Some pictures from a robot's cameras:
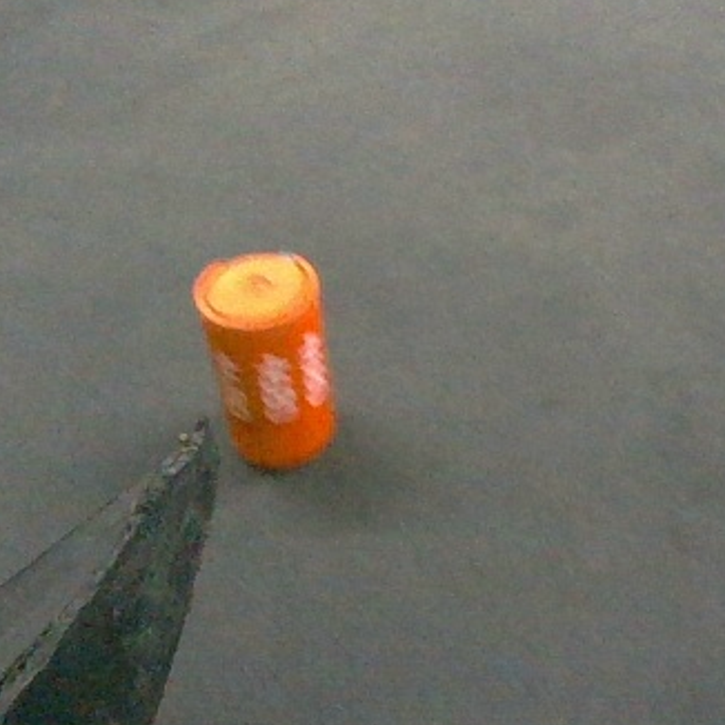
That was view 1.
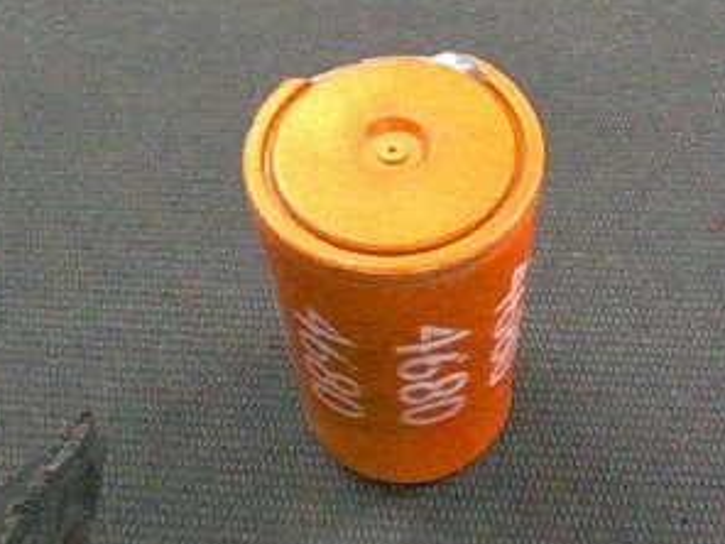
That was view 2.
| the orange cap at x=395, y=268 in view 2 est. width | 42 millimetres |
